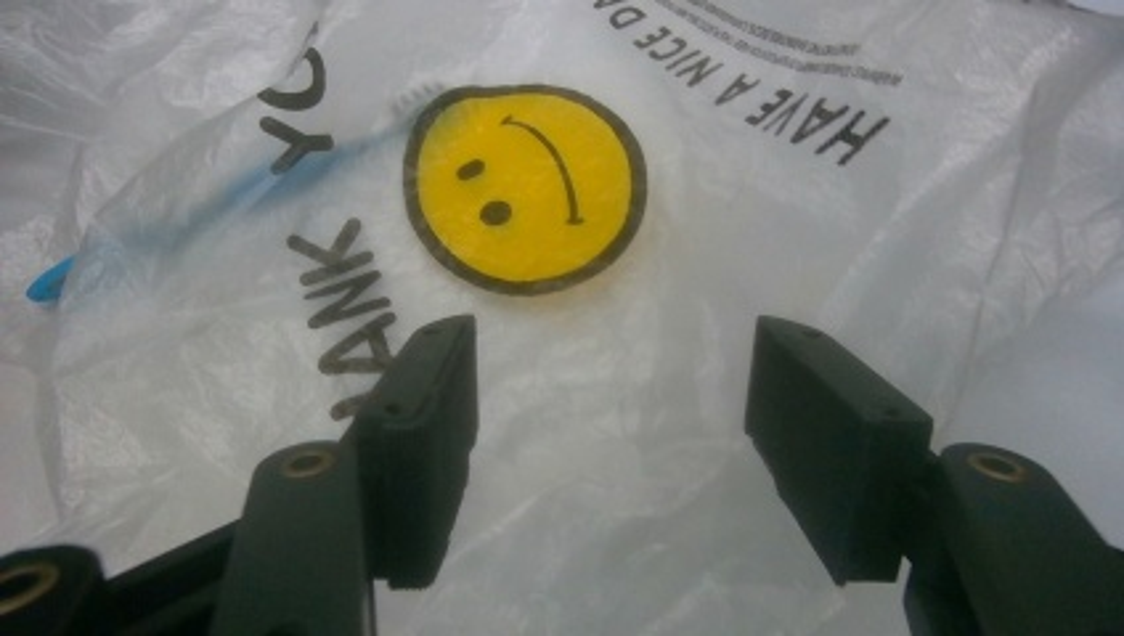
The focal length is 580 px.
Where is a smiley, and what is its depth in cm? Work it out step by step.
Location: (526, 186)
Endpoints: (406, 189), (645, 189)
Size in the image = 645 − 406 = 239 px
Actual size ≈ 9.7 cm
Depth = focal length × actual size / size in the image = 580 × 9.7 / 239 = 23.5 cm
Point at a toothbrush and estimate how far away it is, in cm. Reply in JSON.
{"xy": [49, 282], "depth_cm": 22.7}
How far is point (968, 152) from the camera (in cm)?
21.3
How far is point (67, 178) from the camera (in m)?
0.266
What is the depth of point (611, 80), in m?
0.259
